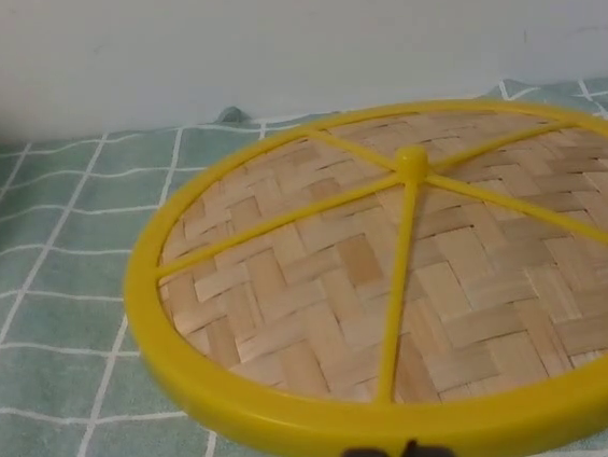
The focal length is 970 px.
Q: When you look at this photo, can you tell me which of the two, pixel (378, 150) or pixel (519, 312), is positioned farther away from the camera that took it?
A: Pixel (378, 150).
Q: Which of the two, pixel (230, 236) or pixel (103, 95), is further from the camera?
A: Pixel (103, 95).
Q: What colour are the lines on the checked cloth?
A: White
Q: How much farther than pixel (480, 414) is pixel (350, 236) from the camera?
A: 8.6 cm.
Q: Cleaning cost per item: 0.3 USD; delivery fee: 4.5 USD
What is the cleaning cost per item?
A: 0.3 USD
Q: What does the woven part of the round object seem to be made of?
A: It seems to be made of flat strips of bamboo or a similar plant material.
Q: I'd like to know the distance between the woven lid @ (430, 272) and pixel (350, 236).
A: 4.2 cm.
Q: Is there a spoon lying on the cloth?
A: No
